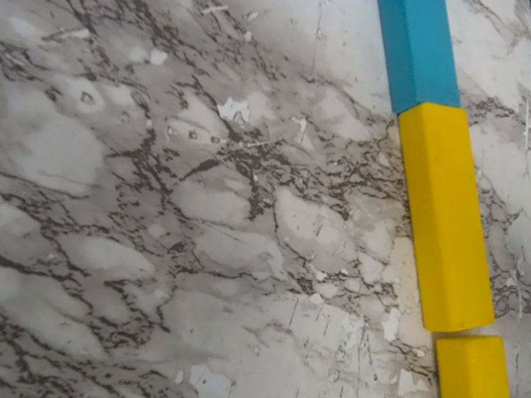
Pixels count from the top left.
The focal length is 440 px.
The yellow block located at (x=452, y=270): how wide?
30 mm
